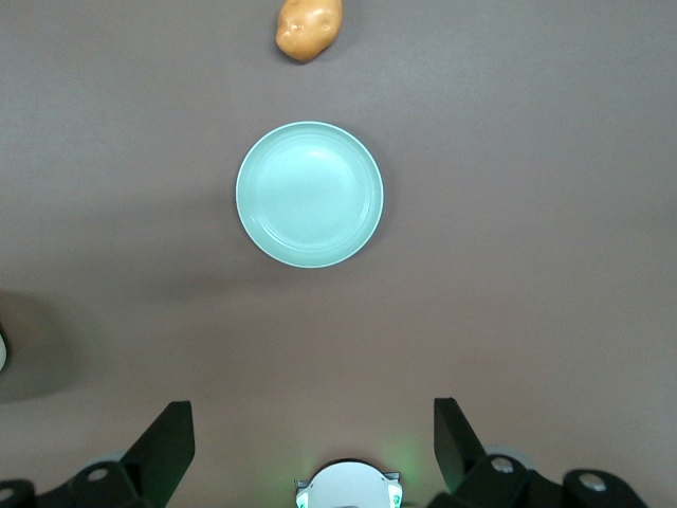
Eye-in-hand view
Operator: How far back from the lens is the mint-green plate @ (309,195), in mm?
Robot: 562 millimetres.
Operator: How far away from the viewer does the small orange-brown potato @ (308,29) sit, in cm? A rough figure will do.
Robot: Around 46 centimetres.
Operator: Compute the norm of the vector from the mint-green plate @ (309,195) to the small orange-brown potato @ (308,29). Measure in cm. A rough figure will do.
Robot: The distance is about 20 centimetres.
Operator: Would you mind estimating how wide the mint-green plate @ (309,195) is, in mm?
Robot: 200 millimetres, roughly.
